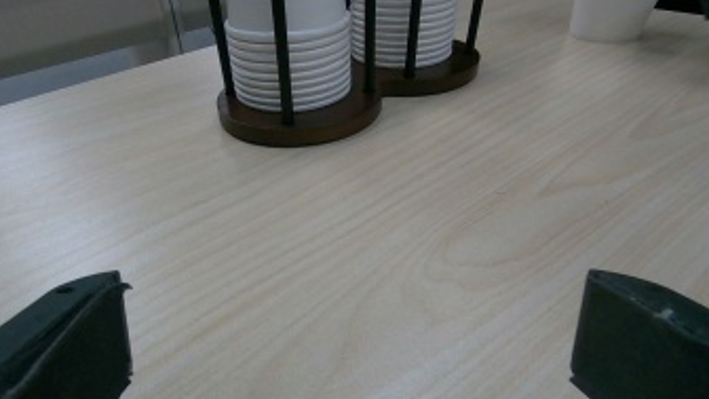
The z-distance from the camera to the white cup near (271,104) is 27.0cm.
